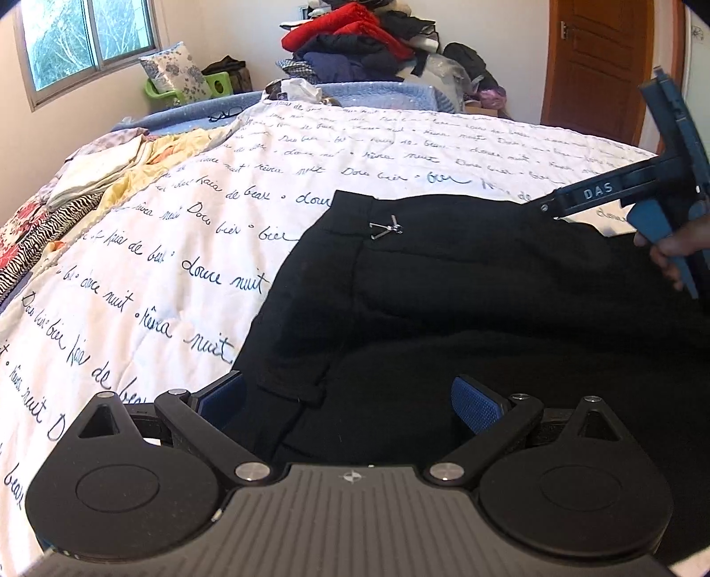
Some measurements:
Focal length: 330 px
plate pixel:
not found
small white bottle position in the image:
not in the image
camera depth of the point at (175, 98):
151.6 centimetres
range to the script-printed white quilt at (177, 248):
29.7 centimetres
